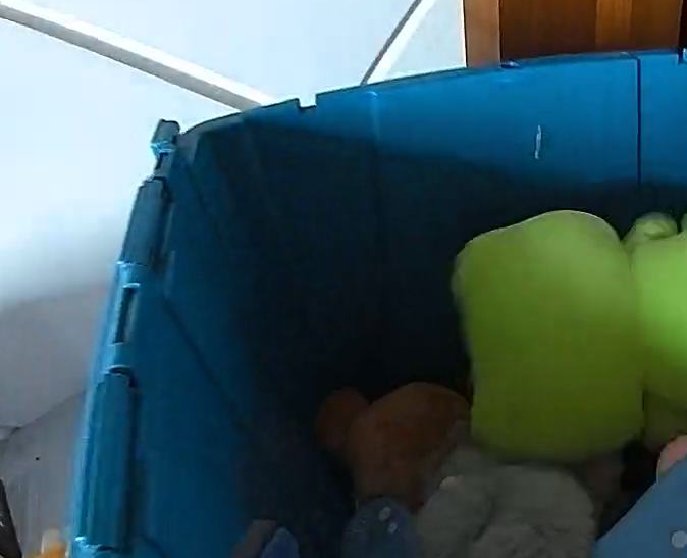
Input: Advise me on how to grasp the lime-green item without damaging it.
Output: Close the gripper gently around its soft-looking body and lift it slowly, clear of the things around it.
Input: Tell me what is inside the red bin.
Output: The bin is blue, not red, and it holds soft-looking items that appear to be plush toys.
Input: Is distance camera to the spot at pixel (163, 273) smaller than 20 cm? (yes/no)
Output: no
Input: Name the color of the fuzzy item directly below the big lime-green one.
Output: Grey
